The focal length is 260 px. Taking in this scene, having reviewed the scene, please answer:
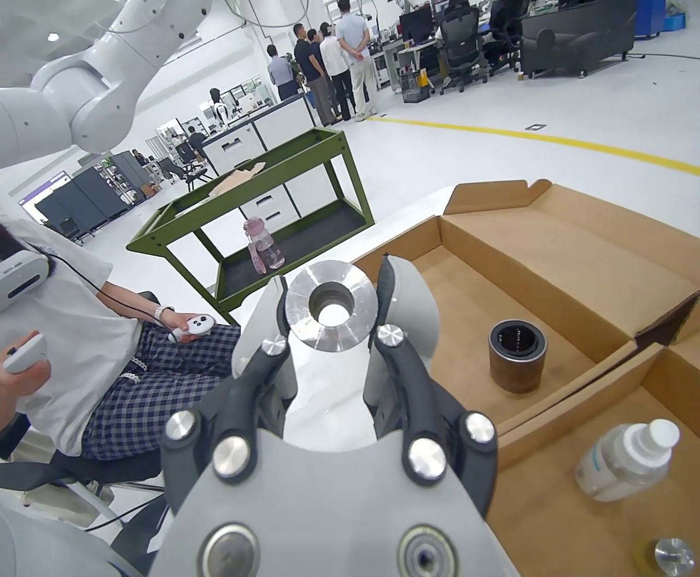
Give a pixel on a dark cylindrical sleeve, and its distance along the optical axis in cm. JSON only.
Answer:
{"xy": [517, 355], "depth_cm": 24.8}

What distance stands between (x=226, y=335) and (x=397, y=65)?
4962 mm

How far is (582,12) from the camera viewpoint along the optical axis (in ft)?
7.153

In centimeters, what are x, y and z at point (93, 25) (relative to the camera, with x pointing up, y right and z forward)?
(371.0, -370.6, 336.1)

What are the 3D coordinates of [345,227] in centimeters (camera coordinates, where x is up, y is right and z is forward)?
(19.9, 1.0, 108.6)

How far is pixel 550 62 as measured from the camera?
8.387 ft

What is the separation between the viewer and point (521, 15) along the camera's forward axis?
278.6cm

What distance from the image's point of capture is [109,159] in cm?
434.1

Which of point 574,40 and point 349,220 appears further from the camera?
point 574,40

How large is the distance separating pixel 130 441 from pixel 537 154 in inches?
96.95

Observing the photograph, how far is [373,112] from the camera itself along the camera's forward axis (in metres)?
4.246

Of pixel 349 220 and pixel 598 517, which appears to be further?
pixel 349 220

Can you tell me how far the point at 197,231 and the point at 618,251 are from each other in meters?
1.278

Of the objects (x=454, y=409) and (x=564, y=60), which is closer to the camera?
(x=454, y=409)

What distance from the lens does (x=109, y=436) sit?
1.768 feet

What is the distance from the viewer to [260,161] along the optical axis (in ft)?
3.414

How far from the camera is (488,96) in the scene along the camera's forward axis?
296.0 cm

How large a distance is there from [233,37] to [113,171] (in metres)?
3.408

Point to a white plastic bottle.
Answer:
(623, 465)
